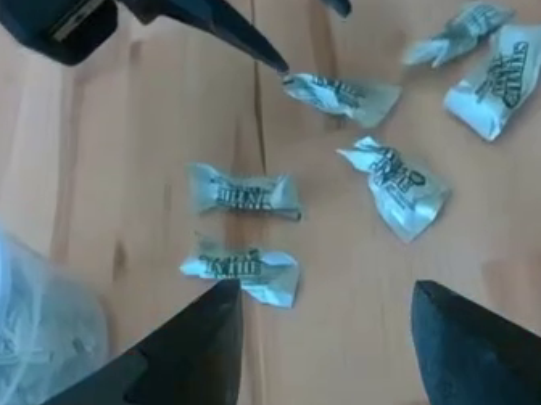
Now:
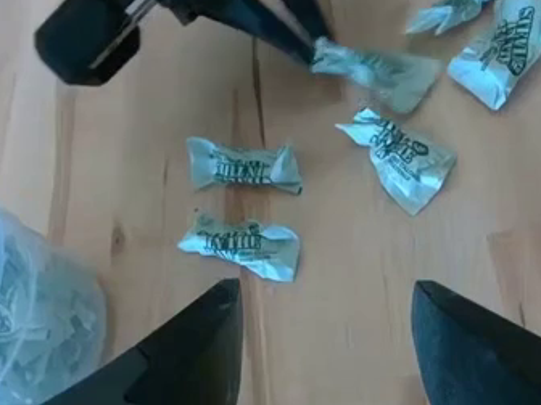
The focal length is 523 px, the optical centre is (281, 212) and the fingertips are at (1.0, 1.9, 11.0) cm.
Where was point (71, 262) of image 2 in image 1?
[73, 283]
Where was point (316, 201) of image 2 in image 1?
[315, 228]
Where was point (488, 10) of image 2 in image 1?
[484, 43]
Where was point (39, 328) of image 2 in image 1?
[42, 351]
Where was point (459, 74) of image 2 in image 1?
[456, 106]
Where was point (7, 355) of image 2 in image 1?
[10, 378]
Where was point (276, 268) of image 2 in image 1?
[275, 293]
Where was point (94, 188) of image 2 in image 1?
[96, 210]
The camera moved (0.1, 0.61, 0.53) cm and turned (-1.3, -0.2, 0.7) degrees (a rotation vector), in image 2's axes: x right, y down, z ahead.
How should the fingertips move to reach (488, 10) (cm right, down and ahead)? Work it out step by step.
In image 1: (484, 43)
Lens distortion: small
Without the rotation = (484, 43) rotated by (1.3, 0.2, -0.7) degrees = (486, 27)
Parallax in y = 27 - 10 = 17 px
Pixels from centre = 27 - 212 = -185 px
Depth = (focal length · move down - pixels from centre · move ahead) / parallax = (523 · 0.61 - (-185) · 0.53) / 17 = (319.03 - (-98.05)) / 17 = 417.08 / 17 = 24.5 cm
Right of the camera = (x - centre x) · depth / focal length = (488 - 281) · 24.5 / 523 = 9.7 cm
Down from the camera = (y - centre y) · depth / focal length = (10 - 212) · 24.5 / 523 = -9.5 cm
From the fingertips = (right, down, depth) - fingertips = (9.7, -9.5, 24.5) - (1.0, 1.9, 11.0) = (8.7, -11.4, 13.5) cm
If I closed now, would that point be between the fingertips? no
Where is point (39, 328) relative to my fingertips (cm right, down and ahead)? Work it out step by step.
In image 1: (42, 351)
Lens distortion: small
Without the rotation = (42, 351) rotated by (1.3, 0.2, -0.7) degrees = (47, 341)
Parallax in y = 341 - 328 = 13 px
Pixels from centre = 341 - 212 = 129 px
Depth = (focal length · move down - pixels from centre · move ahead) / parallax = (523 · 0.61 - 129 · 0.53) / 13 = (319.03 - 68.37) / 13 = 250.66 / 13 = 19.3 cm
Right of the camera = (x - centre x) · depth / focal length = (39 - 281) · 19.3 / 523 = -8.9 cm
Down from the camera = (y - centre y) · depth / focal length = (328 - 212) · 19.3 / 523 = 4.3 cm
From the fingertips = (right, down, depth) - fingertips = (-8.9, 4.3, 19.3) - (1.0, 1.9, 11.0) = (-9.9, 2.4, 8.3) cm
If I closed now, would that point be between the fingertips? no
